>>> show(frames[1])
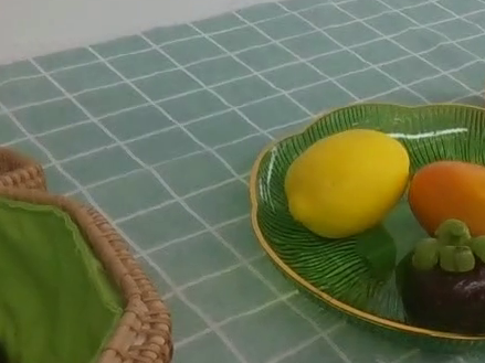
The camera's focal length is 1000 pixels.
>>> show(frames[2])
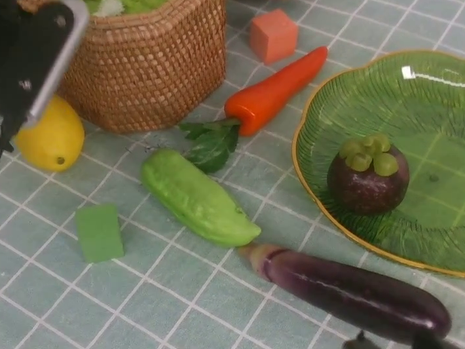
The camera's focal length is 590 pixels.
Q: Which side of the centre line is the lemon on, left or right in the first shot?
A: right
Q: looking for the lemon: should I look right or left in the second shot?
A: left
